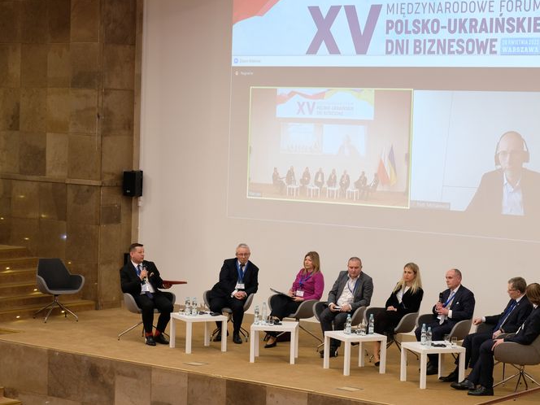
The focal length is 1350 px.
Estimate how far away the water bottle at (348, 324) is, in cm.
1640.8
